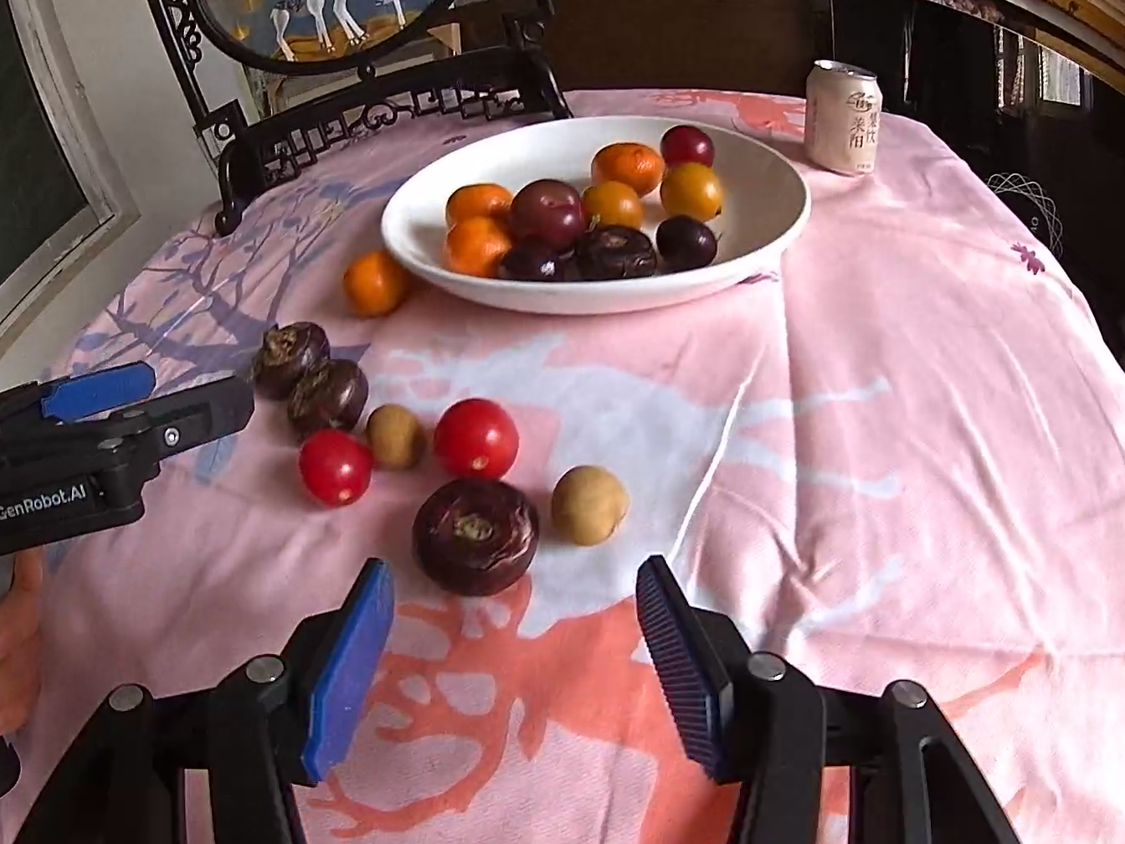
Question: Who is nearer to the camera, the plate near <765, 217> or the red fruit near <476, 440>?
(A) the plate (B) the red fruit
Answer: (B)

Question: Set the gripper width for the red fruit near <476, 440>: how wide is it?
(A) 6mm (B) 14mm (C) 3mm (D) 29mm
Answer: (D)

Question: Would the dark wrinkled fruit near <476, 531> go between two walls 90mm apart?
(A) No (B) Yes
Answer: (B)

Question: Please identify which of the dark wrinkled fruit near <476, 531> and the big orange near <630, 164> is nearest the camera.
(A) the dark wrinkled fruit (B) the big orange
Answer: (A)

